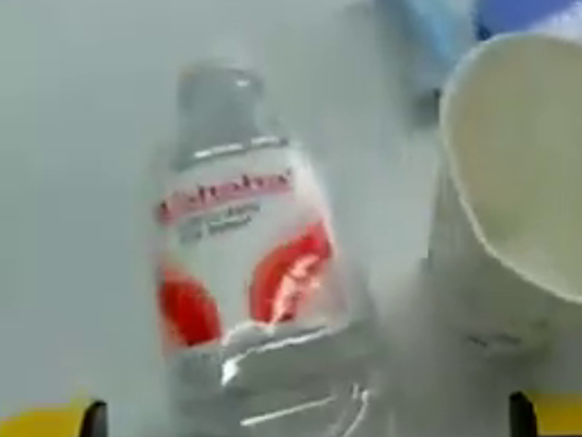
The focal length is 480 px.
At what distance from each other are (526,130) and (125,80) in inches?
7.32

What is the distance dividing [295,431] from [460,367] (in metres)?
0.071

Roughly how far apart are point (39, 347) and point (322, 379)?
117 millimetres

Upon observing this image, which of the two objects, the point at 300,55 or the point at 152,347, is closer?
the point at 152,347

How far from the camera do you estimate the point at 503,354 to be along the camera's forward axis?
0.464ft

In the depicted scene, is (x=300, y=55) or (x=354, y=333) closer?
(x=354, y=333)

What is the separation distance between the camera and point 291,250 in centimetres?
10.7

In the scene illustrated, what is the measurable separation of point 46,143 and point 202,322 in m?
0.155

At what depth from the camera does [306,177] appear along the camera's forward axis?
122 millimetres

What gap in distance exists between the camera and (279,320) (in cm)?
9.9

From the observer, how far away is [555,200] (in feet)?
0.443

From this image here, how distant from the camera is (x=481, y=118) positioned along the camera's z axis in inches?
4.46

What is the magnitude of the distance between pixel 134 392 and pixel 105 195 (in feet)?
0.270

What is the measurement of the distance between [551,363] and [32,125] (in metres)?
0.248

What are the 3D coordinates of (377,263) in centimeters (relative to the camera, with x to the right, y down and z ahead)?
(3.0, 1.6, 16.5)

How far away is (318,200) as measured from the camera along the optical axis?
0.390 feet

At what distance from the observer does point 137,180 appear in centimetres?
19.1

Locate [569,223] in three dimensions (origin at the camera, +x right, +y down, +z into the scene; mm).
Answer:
(88, 2, 134)

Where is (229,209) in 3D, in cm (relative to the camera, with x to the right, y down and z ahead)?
(-1.4, -0.2, 11.4)

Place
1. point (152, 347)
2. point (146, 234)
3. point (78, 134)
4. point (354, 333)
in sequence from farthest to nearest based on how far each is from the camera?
point (78, 134), point (146, 234), point (152, 347), point (354, 333)

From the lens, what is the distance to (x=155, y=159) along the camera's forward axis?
0.196 meters

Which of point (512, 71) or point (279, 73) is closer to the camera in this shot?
point (512, 71)

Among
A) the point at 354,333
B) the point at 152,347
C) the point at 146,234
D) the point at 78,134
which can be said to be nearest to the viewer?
the point at 354,333
